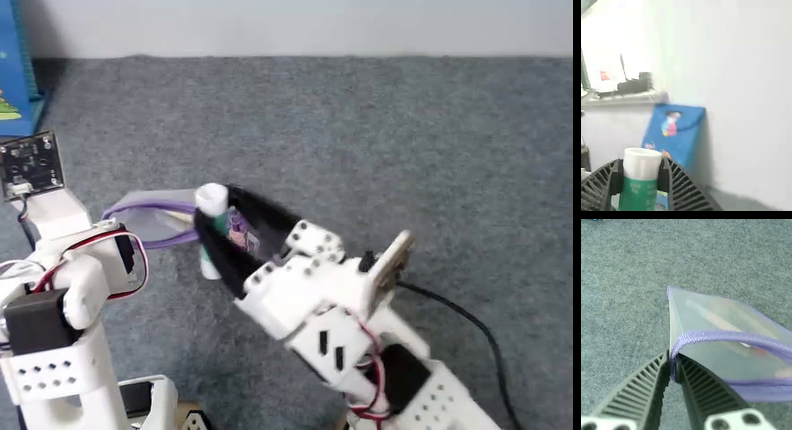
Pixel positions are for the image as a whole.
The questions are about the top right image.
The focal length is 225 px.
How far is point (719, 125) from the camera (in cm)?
56.2
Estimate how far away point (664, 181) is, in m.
0.113
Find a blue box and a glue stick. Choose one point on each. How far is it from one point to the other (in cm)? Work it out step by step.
Blue box: at (677, 138), depth ≈ 60.6 cm
Glue stick: at (638, 195), depth ≈ 11.3 cm
Gap in the image plane ≈ 7.1 cm
Depth gap = 60.6 - 11.3 = 49.3 cm
Total distance = sqrt(gap in the image plane^2 + depth gap^2) = sqrt(7.1^2 + 49.3^2) = 49.8 cm
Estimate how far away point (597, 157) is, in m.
1.217
